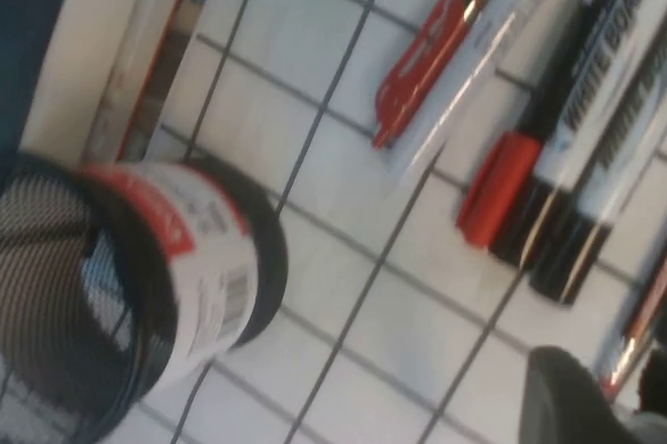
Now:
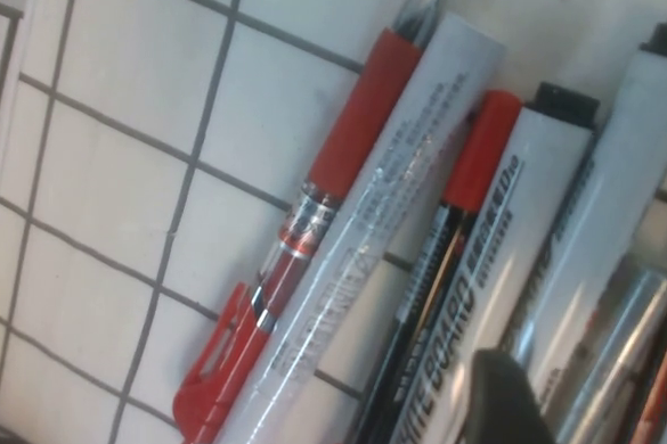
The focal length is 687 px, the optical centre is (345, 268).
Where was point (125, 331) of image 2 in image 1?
[330, 52]
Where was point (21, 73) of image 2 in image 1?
out of view
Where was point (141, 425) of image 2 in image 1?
[332, 135]
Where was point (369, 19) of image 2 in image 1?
out of view
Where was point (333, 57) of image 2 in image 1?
out of view
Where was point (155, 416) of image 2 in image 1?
[346, 125]
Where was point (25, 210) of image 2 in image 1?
out of view
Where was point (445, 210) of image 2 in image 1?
out of view
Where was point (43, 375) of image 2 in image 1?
[248, 98]
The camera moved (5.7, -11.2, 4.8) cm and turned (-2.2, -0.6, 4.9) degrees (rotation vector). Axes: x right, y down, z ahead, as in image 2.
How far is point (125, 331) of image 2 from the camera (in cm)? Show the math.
In image 1: (330, 52)
Lens distortion: small
Without the rotation = (330, 52) rotated by (2.2, 0.6, -4.9) degrees = (317, 25)
Disparity in y = 25 - 331 = -306 px
Pixels from centre = 25 - 268 = -243 px
Depth = (focal length * move down - pixels from centre * move ahead) / disparity = (687 * (-11.2) - (-243) * 4.8) / (-306) = (-7694.4 - (-1166.4)) / (-306) = -6528 / (-306) = 21.3 cm
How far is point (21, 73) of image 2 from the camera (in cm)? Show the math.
In image 1: out of view, so can't triangulate
Depth ~ 20.5 cm
